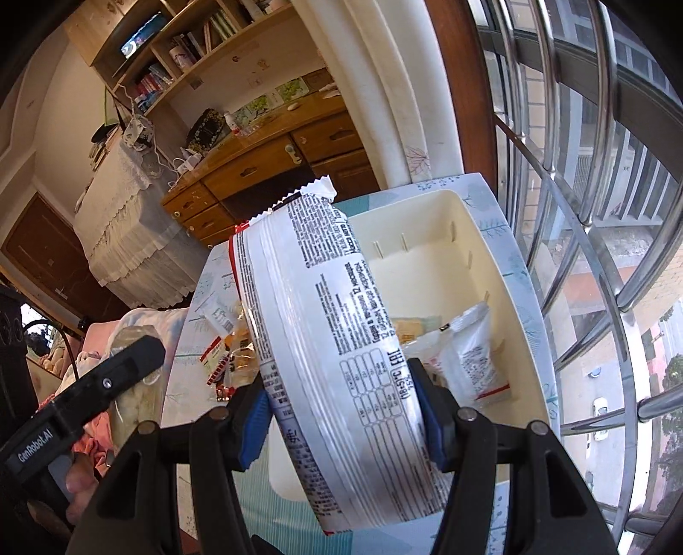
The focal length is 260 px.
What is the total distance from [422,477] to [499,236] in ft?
1.174

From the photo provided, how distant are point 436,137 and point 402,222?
0.565 ft

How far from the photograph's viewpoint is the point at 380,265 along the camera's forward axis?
1.264 feet

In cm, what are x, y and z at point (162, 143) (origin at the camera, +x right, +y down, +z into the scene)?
(-102.5, -85.8, 103.5)

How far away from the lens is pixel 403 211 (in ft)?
1.056

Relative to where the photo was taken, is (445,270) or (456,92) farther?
(456,92)

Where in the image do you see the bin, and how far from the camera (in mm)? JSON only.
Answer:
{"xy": [427, 277], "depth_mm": 345}

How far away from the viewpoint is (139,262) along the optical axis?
135.1 centimetres

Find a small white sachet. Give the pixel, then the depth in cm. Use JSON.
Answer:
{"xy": [474, 359], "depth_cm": 21.1}

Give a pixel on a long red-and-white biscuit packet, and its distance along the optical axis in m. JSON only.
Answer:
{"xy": [325, 350], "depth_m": 0.092}

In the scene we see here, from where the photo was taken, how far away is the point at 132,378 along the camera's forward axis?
0.096 meters

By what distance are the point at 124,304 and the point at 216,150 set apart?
2.070 meters

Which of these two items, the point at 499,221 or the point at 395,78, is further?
the point at 499,221

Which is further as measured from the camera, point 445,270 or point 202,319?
point 202,319

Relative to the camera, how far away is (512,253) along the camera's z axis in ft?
1.005

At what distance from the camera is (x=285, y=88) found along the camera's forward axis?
3.398ft

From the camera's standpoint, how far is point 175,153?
1.138m

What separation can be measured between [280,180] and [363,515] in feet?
4.078

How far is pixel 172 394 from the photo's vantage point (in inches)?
16.96

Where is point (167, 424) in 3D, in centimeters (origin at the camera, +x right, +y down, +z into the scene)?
(-35.6, 26.4, 39.5)
